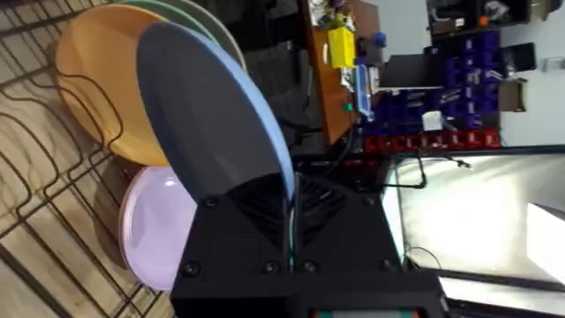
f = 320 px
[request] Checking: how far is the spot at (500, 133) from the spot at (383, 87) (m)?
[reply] 1.681
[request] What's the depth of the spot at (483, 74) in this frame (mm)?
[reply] 2789
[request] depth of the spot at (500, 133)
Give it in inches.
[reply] 116.3
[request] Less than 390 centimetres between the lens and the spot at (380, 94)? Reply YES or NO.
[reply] YES
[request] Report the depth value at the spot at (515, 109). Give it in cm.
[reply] 275.6
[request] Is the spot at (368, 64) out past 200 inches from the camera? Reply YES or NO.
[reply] NO
